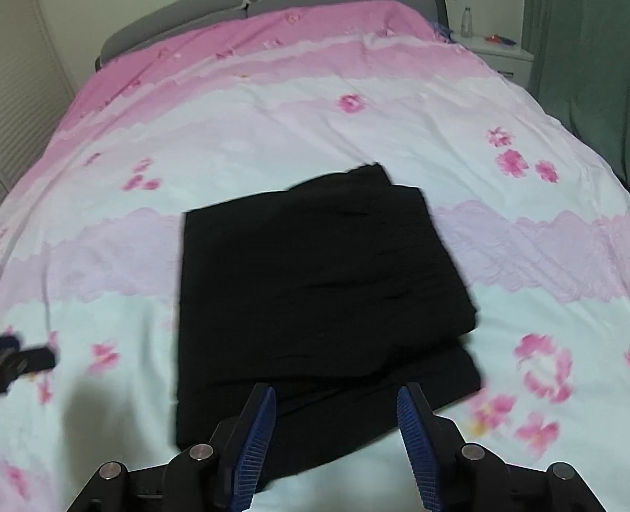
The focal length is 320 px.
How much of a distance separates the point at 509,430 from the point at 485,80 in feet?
2.024

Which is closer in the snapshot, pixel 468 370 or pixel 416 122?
pixel 468 370

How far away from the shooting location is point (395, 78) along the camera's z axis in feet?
1.857

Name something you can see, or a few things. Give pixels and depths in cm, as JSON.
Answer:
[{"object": "bed", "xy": [278, 101], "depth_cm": 55.9}]

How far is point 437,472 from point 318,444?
167 millimetres

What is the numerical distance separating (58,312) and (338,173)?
0.425 meters

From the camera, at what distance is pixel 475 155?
0.381 m

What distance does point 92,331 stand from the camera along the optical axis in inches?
12.35

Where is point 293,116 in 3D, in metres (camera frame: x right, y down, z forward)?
(-0.039, -0.234, 0.505)

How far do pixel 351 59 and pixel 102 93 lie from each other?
1.038 m

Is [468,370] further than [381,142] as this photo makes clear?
No

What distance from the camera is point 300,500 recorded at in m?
0.194

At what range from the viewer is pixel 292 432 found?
0.689 ft

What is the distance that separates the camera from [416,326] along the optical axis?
0.253 metres

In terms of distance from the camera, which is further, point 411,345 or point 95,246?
point 95,246

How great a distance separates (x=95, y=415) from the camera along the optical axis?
0.251m

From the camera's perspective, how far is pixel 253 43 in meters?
0.940

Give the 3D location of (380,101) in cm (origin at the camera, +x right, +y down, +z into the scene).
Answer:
(10.6, -26.6, 49.8)
